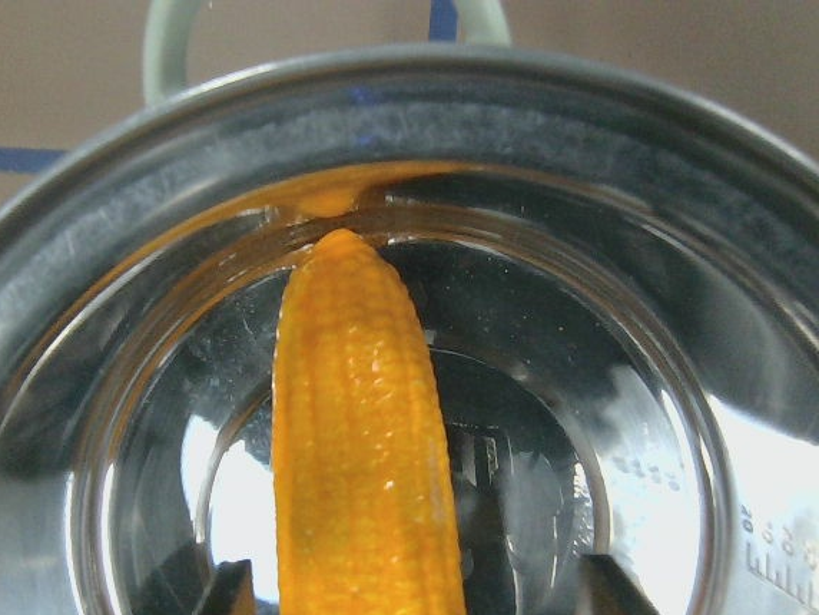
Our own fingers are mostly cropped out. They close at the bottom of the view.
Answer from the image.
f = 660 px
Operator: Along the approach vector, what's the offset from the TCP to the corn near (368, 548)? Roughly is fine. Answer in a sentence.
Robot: Only counting the approach direction, the corn is forward of the fingertip plane by 1 cm.
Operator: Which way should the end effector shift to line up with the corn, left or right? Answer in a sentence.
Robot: To center on the corn, the arm must translate left.
